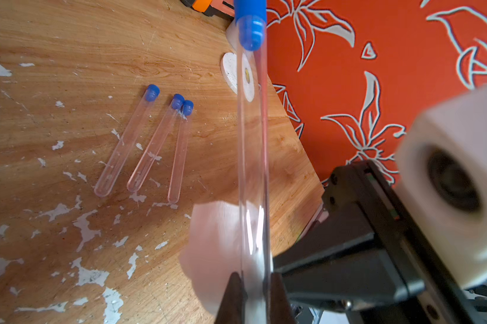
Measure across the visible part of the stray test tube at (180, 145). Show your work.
Actual size ~ 15.6 cm
Opposite edges: (172, 203), (188, 100)
Size in pixels = sqrt((188 - 172)**2 + (203 - 100)**2) = 104 px
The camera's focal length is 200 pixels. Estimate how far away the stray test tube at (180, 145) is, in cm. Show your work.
Depth = focal length * actual size / size in pixels = 200 * 15.6 / 104 = 30.0 cm
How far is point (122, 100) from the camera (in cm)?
25.3
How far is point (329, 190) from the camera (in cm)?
14.6
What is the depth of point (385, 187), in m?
0.123
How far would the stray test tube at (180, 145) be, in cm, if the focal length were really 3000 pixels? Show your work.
Depth = focal length * actual size / size in pixels = 3000 * 15.6 / 104 = 450.0 cm
